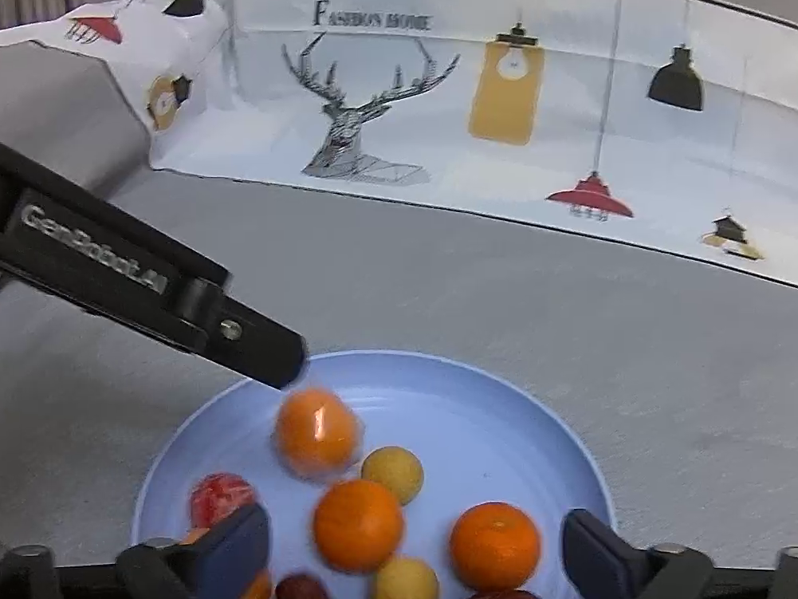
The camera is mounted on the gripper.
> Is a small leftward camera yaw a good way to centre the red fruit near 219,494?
Yes.
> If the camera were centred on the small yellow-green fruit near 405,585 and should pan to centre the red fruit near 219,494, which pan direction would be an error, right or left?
Right.
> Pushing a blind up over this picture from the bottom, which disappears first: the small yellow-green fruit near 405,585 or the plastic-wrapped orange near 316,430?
The small yellow-green fruit.
